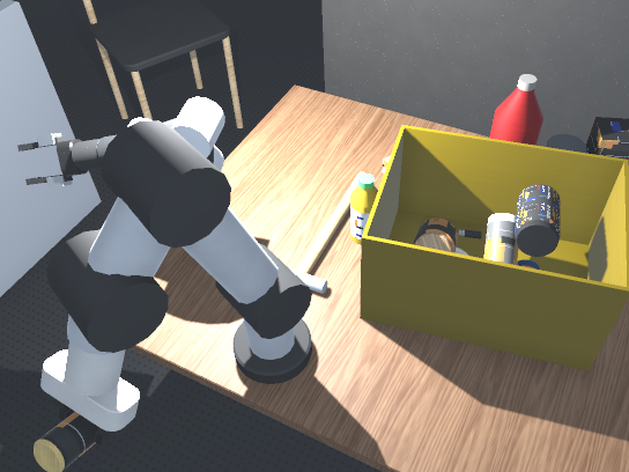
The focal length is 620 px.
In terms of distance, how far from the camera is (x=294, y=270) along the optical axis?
1.196 meters

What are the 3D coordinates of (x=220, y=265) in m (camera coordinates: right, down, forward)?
(-0.124, 0.039, 0.815)

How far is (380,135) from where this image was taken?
4.935ft

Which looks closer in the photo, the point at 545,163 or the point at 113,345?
the point at 113,345

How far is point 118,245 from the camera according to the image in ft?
2.315

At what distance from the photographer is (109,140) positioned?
3.728 feet

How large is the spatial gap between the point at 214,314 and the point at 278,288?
0.296 meters

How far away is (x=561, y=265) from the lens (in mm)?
1205

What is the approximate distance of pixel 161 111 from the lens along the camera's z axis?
2818 millimetres

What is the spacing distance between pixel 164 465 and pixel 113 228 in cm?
119.3

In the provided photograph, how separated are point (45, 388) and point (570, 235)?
0.981m

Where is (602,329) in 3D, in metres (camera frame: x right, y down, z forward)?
(0.449, 0.145, 0.964)

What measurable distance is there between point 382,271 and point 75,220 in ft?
5.422

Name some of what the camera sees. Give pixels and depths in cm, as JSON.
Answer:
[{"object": "jar", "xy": [538, 220], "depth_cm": 103.6}, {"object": "bottle", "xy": [362, 205], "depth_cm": 118.6}, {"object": "hammer", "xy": [324, 242], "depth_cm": 124.7}]

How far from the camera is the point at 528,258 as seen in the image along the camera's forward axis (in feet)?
4.002

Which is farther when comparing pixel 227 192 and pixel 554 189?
pixel 554 189

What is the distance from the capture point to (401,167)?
123.9 cm

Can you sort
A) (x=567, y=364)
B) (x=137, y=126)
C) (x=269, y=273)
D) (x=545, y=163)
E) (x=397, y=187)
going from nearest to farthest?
(x=137, y=126) → (x=269, y=273) → (x=567, y=364) → (x=545, y=163) → (x=397, y=187)
